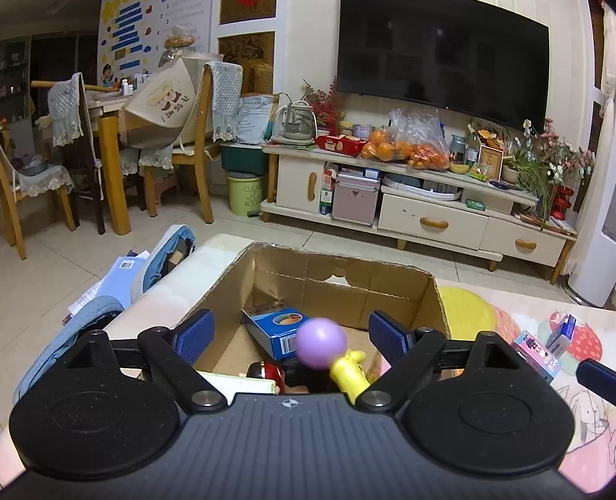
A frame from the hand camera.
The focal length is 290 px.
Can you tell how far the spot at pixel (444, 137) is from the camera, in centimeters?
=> Roughly 142.1 cm.
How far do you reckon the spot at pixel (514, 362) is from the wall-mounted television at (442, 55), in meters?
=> It comes to 1.628 m.
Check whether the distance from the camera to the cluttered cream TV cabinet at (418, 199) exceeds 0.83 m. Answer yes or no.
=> Yes.
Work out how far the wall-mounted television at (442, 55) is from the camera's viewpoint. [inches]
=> Its depth is about 45.2 in.
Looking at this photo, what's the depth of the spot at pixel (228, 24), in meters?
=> Its depth is about 1.678 m.
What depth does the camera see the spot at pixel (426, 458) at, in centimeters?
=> 4.3 cm.
